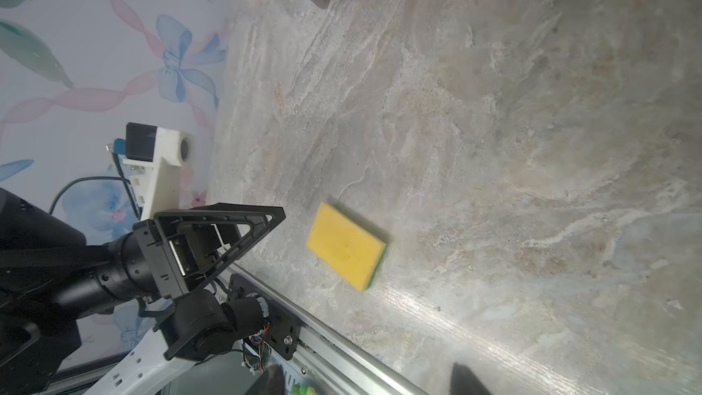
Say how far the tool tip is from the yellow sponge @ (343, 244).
27.7 centimetres
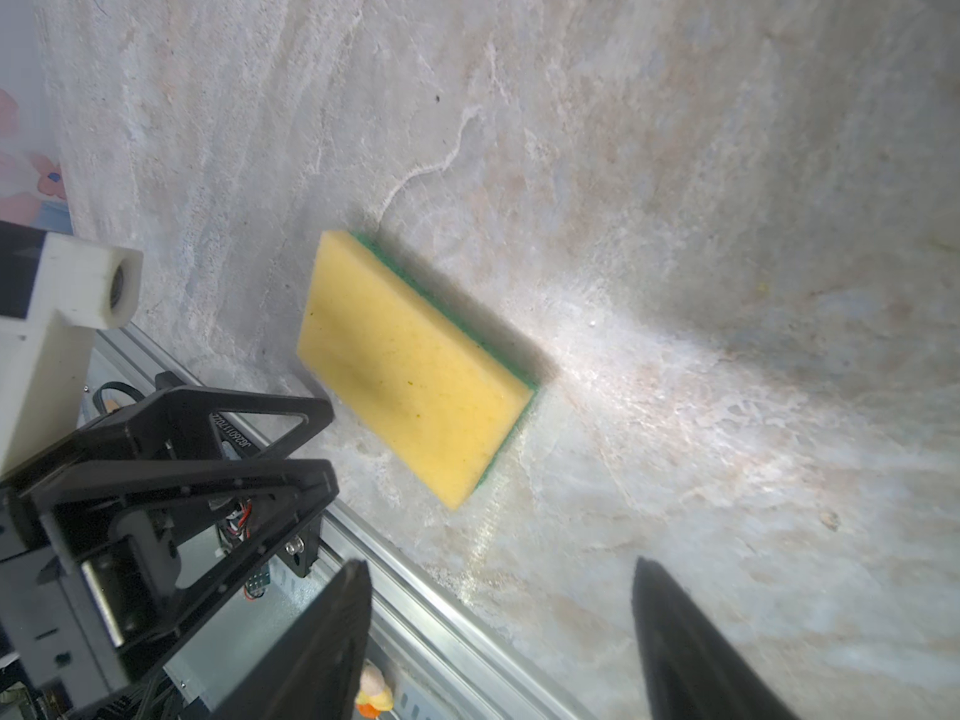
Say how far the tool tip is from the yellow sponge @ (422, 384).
9.9 centimetres
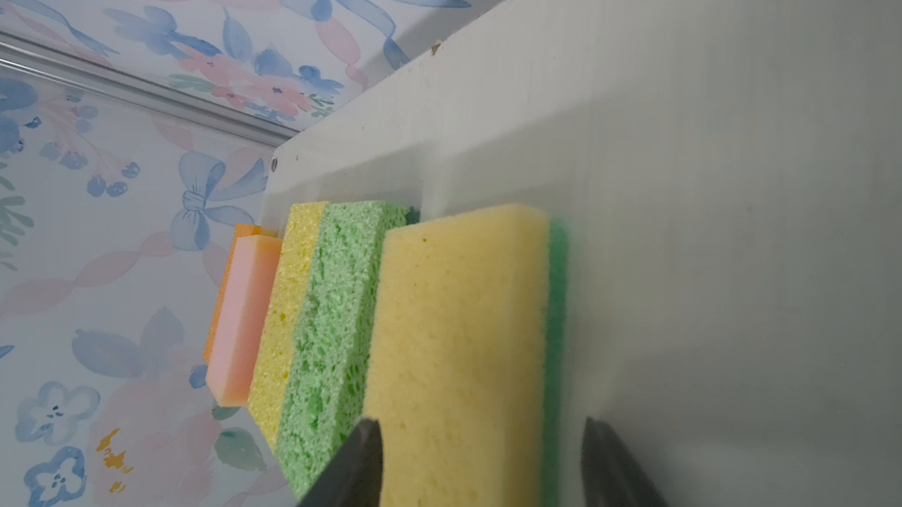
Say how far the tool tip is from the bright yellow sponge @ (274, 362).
19.3 centimetres
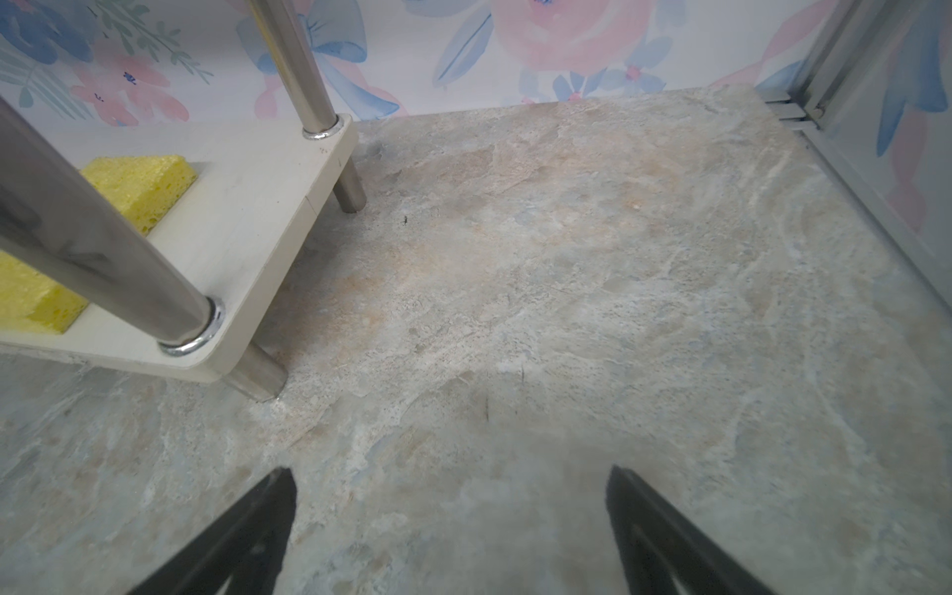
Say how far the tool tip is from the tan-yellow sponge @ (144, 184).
24.6 centimetres
